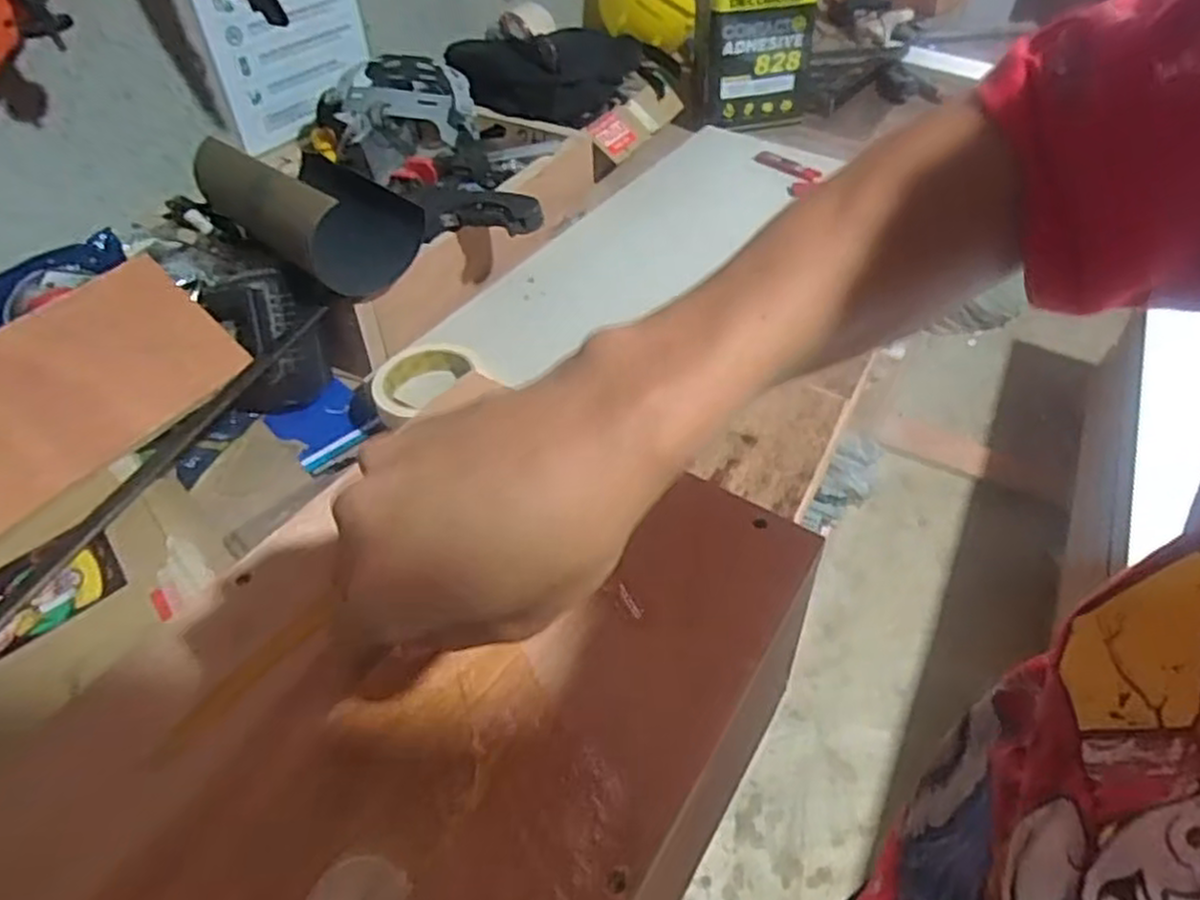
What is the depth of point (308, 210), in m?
0.68
